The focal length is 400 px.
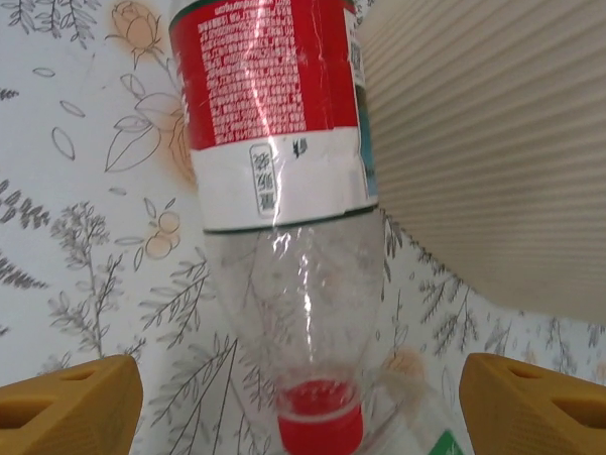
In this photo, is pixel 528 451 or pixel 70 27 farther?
pixel 70 27

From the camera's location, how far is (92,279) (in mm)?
142

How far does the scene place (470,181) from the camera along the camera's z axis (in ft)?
0.463

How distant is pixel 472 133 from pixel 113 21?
0.460ft

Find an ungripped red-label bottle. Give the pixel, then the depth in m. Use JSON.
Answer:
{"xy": [272, 120], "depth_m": 0.109}

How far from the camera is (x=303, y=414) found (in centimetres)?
13.8

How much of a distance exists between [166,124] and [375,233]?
0.094 meters

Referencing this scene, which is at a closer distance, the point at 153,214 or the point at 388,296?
the point at 153,214

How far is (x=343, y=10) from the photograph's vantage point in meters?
0.116

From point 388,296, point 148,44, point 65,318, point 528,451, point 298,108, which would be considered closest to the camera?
point 528,451

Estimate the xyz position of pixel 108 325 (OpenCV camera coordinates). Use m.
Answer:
(-0.071, 0.036, 0.143)

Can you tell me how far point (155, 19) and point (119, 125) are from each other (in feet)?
0.157

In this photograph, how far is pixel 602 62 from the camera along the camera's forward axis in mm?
89

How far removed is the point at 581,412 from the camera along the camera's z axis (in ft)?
0.235

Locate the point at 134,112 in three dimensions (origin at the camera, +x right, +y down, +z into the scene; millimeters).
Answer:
(-66, -45, 154)

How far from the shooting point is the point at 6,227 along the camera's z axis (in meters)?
0.132

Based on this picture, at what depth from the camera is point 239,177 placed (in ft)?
0.370

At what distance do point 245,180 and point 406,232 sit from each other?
115 mm
